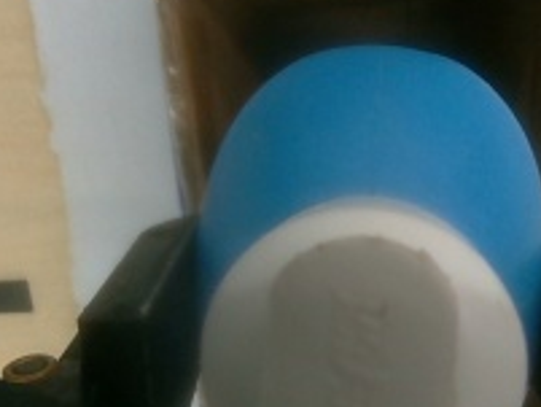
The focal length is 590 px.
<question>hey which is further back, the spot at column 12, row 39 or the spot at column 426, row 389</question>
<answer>spot at column 12, row 39</answer>
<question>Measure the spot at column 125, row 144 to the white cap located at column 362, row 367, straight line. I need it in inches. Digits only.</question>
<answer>10.8</answer>
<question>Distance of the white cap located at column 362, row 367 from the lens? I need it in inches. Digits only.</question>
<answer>2.6</answer>
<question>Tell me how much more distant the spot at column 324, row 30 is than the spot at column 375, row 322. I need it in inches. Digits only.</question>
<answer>8.9</answer>
